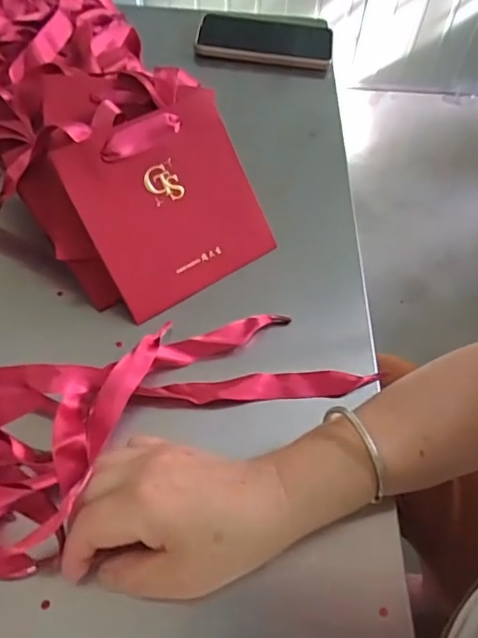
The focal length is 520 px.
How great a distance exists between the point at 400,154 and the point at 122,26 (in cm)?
148.1

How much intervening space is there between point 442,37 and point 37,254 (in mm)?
1911

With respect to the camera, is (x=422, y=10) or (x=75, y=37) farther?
(x=422, y=10)

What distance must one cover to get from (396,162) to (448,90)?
509 millimetres

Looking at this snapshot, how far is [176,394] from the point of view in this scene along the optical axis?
369mm

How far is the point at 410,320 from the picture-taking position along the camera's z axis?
1.399 metres

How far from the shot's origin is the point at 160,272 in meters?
0.409

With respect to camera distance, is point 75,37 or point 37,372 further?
point 75,37

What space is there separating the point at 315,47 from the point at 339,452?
0.555 m

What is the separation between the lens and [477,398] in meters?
0.330

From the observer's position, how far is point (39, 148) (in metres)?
0.379

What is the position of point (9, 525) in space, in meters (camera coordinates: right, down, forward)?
(-0.140, 0.126, 0.321)

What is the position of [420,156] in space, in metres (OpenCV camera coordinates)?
(0.627, -0.564, 1.783)

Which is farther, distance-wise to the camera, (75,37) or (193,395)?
(75,37)

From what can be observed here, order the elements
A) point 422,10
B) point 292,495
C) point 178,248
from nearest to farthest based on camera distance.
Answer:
point 292,495 → point 178,248 → point 422,10

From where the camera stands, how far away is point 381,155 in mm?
1748

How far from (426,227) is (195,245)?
1.358 meters

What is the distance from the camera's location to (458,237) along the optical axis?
1.588 m

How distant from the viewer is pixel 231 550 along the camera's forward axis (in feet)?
0.899

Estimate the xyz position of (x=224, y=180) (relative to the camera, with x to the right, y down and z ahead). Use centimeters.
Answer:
(-1.2, -11.5, 42.8)

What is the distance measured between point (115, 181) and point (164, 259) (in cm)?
7.0

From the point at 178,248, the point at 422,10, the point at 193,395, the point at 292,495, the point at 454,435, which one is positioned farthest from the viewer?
the point at 422,10

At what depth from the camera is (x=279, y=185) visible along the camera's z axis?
0.635m
